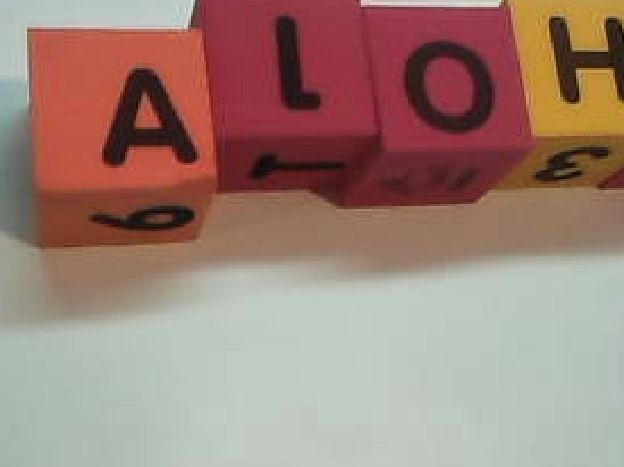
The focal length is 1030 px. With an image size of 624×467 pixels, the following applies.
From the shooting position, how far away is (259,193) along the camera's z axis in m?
0.35

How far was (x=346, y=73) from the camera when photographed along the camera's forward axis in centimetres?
31.9

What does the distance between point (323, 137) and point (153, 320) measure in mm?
81

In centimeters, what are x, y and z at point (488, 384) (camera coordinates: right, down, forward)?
(6.0, 5.1, 34.9)

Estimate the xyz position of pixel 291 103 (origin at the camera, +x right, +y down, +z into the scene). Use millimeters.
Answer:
(-6, -39, 311)

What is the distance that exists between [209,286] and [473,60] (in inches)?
4.42

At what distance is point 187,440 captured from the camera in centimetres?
32.0

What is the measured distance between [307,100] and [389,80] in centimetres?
2.8

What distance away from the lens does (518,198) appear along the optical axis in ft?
1.23

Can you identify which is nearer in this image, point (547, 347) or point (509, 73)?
point (509, 73)

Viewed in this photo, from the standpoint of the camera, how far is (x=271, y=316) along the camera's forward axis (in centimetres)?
33.9

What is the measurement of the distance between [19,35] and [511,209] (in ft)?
0.60

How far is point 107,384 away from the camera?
32.0cm

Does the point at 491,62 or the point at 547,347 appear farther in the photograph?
the point at 547,347

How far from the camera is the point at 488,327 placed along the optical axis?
1.167 feet

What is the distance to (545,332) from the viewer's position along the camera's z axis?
0.36 meters

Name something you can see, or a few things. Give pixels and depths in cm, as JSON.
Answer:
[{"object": "blocks", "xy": [407, 94], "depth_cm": 32.2}]
